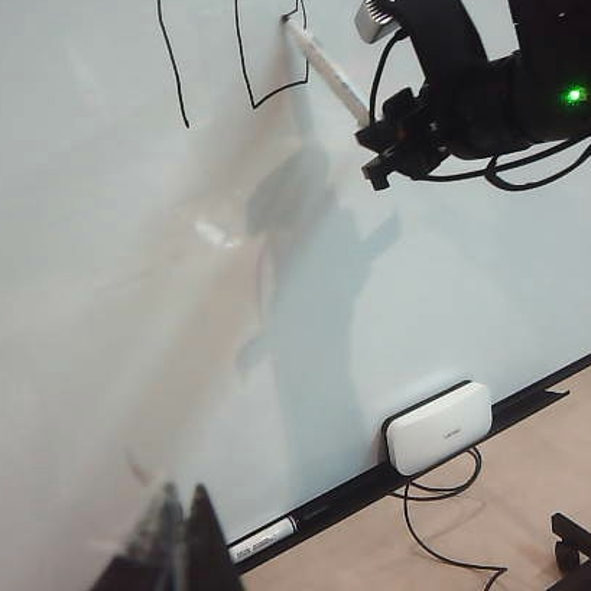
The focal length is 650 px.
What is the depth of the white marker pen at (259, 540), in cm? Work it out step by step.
Physical span ≈ 6.9 cm
Edge pixels: (230, 556), (294, 522)
Apparent span = sqrt((294 - 230)^2 + (556 - 522)^2) = 72 px
Depth = focal length * physical span / apparent span = 650 * 6.9 / 72 = 62.3 cm
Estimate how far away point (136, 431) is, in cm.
56.1
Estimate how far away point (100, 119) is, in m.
0.491
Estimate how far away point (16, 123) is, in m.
0.466
